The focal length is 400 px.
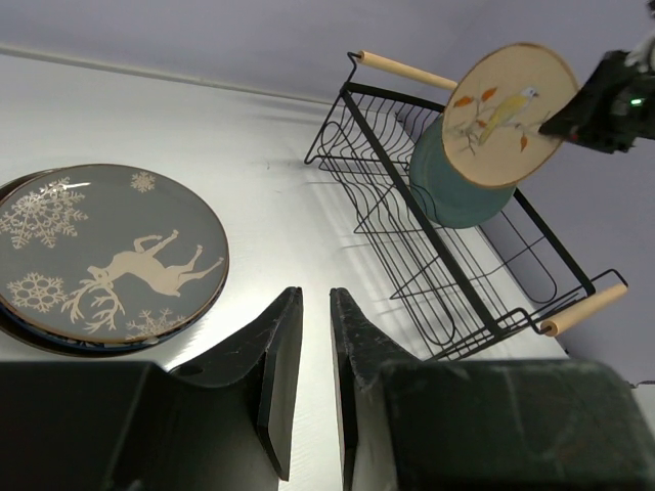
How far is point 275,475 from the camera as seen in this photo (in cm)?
9.1

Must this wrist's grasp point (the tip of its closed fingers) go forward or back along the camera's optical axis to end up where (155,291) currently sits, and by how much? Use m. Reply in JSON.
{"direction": "forward", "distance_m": 0.238}

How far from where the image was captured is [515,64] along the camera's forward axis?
540mm

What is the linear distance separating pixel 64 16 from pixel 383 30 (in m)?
0.551

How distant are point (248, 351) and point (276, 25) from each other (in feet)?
2.432

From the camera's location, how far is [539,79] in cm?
52.0

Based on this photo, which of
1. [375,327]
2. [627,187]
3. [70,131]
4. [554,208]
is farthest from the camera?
[554,208]

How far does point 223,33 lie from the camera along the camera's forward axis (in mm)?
665

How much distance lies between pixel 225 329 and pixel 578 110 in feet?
1.540

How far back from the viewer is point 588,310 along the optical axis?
0.455m

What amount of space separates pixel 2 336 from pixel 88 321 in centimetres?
6.6

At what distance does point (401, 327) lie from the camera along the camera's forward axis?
57.2 centimetres

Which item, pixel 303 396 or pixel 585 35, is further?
pixel 585 35

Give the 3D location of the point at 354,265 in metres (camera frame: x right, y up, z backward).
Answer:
(0.036, -0.021, -0.602)

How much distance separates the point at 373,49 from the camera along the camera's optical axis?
83.4 centimetres

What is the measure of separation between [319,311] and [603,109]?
39.7 cm

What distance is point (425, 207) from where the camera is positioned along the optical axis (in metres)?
0.712

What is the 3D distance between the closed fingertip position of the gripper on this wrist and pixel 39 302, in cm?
30.3

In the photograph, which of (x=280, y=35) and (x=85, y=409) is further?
(x=280, y=35)

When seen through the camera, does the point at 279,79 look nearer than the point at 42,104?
No

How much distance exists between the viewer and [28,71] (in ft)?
1.675

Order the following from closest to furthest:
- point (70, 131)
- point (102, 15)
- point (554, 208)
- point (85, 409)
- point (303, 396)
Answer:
point (85, 409), point (303, 396), point (70, 131), point (102, 15), point (554, 208)

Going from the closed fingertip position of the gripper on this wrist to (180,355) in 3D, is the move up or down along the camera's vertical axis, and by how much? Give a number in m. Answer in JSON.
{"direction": "down", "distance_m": 0.084}

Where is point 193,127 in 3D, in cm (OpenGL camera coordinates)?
(-20.7, 18.8, -60.5)

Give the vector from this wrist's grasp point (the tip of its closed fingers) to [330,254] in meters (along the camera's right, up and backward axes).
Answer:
(0.005, 0.012, -0.439)

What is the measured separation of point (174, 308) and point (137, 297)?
3.6cm

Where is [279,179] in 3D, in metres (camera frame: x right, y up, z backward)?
(-0.080, 0.113, -0.634)
